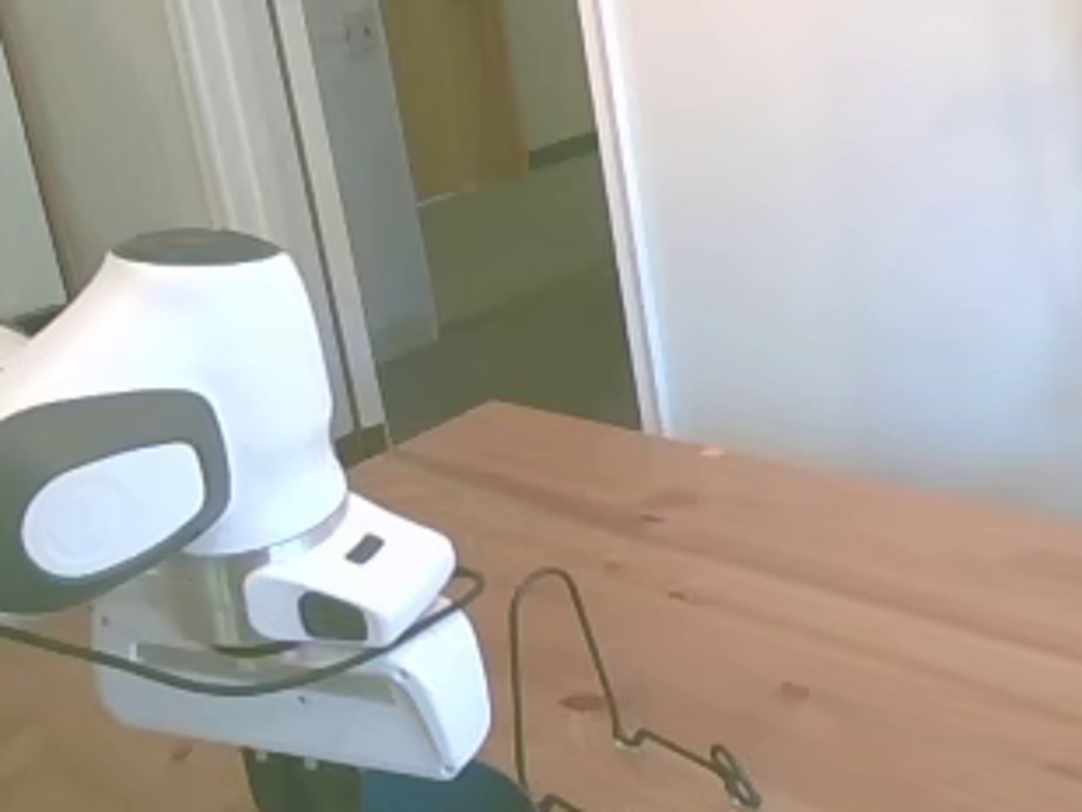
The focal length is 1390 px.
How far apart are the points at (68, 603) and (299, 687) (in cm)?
13.7
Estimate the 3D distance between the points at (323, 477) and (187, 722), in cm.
15.7
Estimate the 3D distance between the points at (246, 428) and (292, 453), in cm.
2.6
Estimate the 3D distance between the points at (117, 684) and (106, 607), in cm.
4.3
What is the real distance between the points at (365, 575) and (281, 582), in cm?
3.5
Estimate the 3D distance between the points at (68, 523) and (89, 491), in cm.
1.3
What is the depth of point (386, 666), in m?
0.618
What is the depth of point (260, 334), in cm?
58.0
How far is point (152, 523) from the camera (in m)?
0.541
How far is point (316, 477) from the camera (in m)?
0.616
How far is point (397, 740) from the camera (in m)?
0.631
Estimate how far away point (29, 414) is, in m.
0.516
